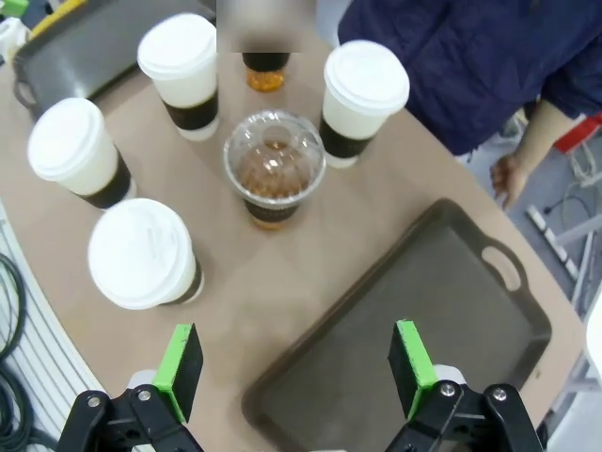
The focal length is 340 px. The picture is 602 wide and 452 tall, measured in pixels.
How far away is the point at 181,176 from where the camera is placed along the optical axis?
0.436 metres

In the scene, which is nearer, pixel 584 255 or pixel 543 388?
pixel 543 388

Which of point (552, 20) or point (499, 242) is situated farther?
point (499, 242)

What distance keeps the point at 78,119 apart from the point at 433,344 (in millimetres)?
485

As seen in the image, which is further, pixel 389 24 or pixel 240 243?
pixel 389 24

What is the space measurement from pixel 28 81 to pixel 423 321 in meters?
0.784

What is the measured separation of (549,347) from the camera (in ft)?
1.438

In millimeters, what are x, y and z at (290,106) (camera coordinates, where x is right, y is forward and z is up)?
(-17, 483, 190)

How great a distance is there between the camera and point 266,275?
41.6cm

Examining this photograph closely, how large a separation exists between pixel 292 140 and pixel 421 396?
0.226m

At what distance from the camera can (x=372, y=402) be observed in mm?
388

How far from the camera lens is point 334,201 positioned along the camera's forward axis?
17.76 inches

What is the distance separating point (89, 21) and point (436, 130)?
0.721 m

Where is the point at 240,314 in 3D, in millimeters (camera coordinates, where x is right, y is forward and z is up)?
(-74, 400, -96)

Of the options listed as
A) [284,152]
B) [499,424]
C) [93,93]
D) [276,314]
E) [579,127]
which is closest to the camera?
[499,424]

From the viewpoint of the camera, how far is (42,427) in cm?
43.0

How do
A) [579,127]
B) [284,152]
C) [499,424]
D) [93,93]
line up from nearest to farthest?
1. [499,424]
2. [284,152]
3. [93,93]
4. [579,127]

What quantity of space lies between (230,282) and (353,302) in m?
0.152

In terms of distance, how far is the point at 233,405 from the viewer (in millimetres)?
371

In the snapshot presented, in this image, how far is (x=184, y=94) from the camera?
336mm

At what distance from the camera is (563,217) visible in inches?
65.17

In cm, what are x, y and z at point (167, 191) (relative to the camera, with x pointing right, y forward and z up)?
(-17.8, 42.8, 5.7)

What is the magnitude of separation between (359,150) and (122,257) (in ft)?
1.001
